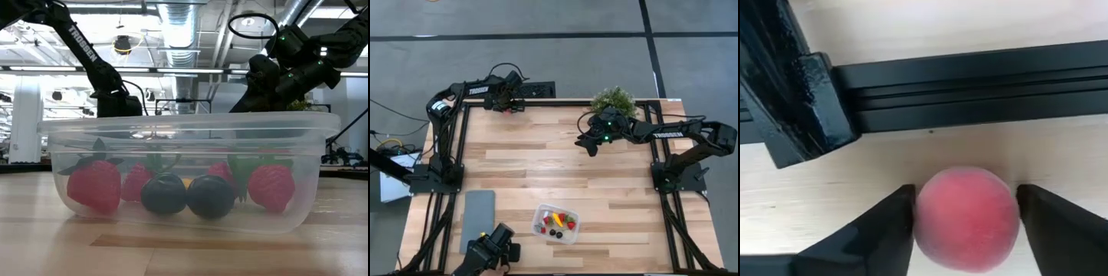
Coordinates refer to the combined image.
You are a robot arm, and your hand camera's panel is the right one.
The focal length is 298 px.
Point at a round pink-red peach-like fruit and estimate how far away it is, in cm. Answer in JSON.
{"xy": [967, 217], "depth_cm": 8.6}
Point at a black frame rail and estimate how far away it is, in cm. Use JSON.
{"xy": [1011, 64], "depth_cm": 9.0}
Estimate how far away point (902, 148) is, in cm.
10.0
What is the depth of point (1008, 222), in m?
0.090
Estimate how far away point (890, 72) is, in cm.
9.1
